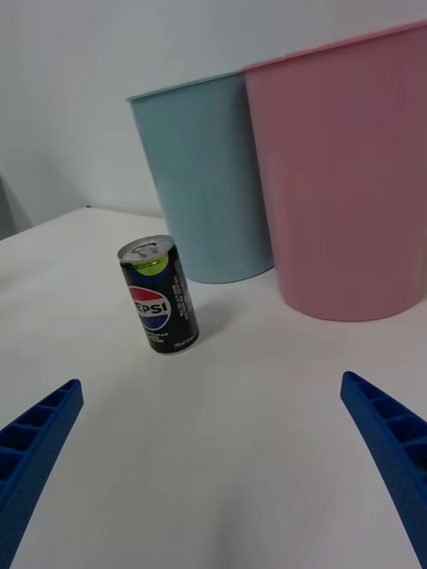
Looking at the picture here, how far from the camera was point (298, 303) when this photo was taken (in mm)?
350

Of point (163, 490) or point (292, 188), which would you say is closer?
point (163, 490)

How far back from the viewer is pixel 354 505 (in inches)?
7.49

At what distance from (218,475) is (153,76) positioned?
1.896ft

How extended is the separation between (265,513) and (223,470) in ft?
0.12

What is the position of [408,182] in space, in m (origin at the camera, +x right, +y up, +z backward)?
(0.151, 0.080, -0.263)

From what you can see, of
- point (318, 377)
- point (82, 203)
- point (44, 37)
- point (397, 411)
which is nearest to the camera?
point (397, 411)

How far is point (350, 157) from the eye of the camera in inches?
9.95

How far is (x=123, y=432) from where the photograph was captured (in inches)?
10.51

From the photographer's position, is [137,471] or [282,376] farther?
[282,376]

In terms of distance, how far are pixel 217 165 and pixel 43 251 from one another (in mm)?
485

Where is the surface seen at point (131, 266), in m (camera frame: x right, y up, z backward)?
(-0.065, 0.017, -0.289)

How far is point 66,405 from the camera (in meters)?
0.13

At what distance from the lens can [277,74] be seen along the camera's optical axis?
9.65 inches

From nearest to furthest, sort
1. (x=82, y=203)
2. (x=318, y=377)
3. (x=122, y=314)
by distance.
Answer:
(x=318, y=377) → (x=122, y=314) → (x=82, y=203)

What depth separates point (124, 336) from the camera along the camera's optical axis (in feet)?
1.25

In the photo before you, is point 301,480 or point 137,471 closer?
point 301,480

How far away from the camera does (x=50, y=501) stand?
0.751 feet

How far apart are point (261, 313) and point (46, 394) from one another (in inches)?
8.76

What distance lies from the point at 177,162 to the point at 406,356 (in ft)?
0.93

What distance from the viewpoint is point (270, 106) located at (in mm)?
266

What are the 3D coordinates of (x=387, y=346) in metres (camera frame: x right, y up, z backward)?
(0.147, -0.049, -0.288)

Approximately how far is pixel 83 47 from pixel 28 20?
0.20m
